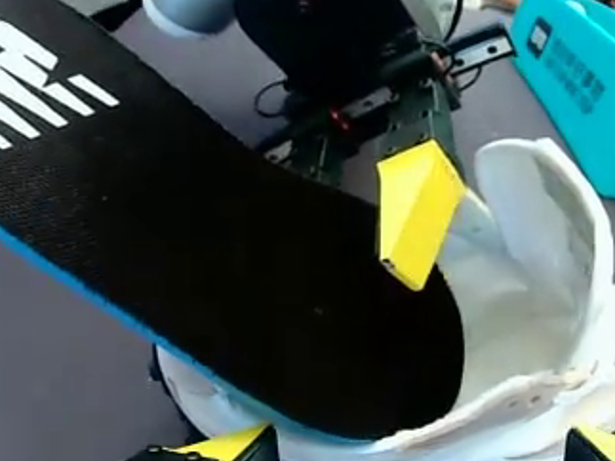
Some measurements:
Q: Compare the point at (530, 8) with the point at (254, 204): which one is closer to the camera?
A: The point at (254, 204)
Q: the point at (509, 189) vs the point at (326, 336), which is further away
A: The point at (509, 189)
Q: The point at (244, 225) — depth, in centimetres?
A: Approx. 9.4 cm
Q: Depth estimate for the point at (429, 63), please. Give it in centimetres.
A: Approx. 15.1 cm
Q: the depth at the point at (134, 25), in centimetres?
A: Approx. 58.2 cm
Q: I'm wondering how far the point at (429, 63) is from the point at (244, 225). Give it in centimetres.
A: Approx. 10.8 cm
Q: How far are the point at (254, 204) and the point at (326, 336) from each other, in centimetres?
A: Approx. 3.8 cm
